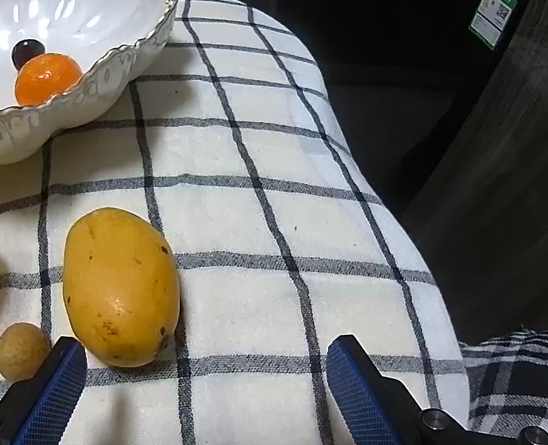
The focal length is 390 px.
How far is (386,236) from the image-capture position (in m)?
0.221

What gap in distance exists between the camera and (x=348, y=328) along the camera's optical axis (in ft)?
0.599

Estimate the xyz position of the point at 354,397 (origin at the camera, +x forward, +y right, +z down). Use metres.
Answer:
(0.095, 0.023, 0.046)

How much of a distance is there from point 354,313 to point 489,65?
0.334 m

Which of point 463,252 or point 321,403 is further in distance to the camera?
point 463,252

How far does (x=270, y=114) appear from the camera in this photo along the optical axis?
0.264 metres

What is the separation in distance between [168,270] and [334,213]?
0.108 m

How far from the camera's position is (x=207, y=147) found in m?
0.234

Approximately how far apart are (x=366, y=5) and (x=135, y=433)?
960 millimetres

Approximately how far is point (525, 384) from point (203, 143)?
0.762ft

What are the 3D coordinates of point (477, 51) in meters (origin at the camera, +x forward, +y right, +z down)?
(0.359, 0.233, -0.187)

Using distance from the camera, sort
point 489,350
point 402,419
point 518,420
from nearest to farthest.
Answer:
point 402,419
point 518,420
point 489,350

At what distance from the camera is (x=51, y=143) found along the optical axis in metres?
0.215

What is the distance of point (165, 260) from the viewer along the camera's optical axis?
153mm

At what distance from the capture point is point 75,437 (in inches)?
4.98

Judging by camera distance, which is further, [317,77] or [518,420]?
[317,77]

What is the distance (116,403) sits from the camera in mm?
140

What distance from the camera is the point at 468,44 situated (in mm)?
370

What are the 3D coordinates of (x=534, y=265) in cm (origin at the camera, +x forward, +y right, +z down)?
(33.8, 27.5, 4.1)

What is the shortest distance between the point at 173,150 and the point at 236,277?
0.092m

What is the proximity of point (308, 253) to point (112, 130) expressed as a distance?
0.145 metres

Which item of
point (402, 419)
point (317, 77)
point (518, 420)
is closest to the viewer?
point (402, 419)

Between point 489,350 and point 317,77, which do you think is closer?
point 489,350
